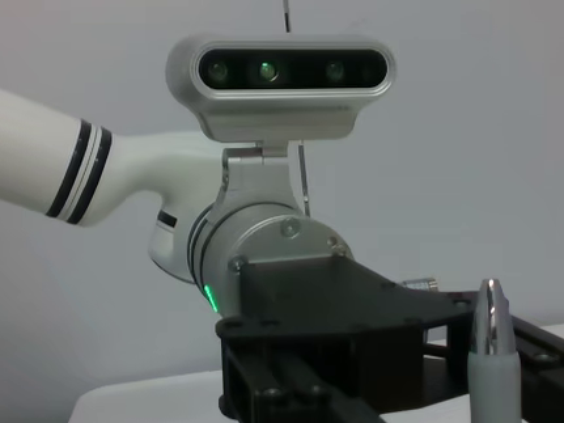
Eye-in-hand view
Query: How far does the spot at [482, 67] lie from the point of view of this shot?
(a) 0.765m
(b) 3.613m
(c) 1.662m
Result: a
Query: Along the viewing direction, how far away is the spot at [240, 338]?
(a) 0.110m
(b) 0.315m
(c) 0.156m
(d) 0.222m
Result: d
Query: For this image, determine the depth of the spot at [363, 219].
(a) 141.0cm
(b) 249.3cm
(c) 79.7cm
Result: c
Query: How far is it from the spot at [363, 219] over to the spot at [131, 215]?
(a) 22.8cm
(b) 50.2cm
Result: a
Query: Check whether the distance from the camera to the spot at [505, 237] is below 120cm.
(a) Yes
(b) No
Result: a
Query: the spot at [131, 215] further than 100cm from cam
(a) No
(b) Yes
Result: a
